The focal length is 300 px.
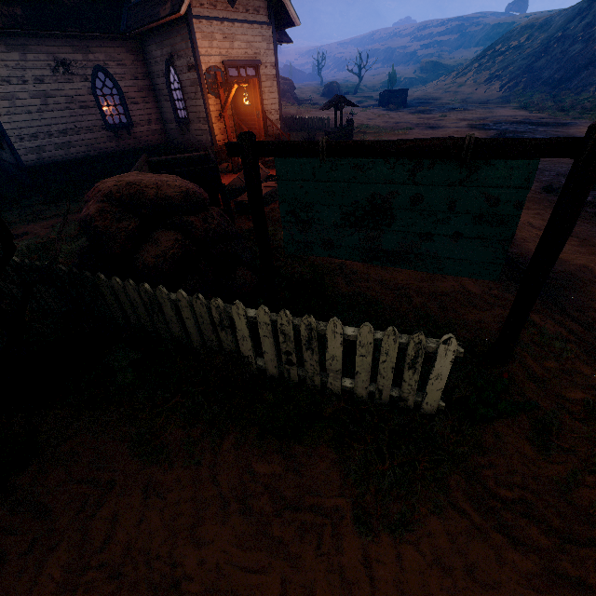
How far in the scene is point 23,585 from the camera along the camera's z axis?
2.10 m

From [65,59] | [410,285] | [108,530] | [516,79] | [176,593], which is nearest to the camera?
[176,593]

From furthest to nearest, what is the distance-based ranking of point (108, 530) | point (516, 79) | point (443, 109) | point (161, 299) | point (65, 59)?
point (516, 79), point (443, 109), point (65, 59), point (161, 299), point (108, 530)

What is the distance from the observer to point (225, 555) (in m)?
2.16

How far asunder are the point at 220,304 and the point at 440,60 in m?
82.4

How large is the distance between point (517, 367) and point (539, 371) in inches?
8.3

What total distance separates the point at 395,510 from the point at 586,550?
124 cm

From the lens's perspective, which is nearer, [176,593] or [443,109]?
[176,593]

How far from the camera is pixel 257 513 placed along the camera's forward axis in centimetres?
237

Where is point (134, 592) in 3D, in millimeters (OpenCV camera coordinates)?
(-1122, 2023, 2045)

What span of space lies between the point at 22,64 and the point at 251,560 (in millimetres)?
16005

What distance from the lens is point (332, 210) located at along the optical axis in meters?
3.26

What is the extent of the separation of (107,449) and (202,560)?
4.77 feet

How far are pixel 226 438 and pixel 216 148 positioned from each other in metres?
12.5

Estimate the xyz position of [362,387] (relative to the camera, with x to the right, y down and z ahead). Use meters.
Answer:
(0.66, 0.91, 3.02)

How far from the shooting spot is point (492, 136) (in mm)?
15531

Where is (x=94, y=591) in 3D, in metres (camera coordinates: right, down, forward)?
(-1.40, 2.02, 2.05)

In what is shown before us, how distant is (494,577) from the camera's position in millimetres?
1967

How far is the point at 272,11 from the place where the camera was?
12203 mm

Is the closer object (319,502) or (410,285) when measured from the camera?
(319,502)

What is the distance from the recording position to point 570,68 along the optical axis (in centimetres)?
2966

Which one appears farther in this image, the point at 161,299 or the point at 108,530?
the point at 161,299

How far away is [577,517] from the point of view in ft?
7.25
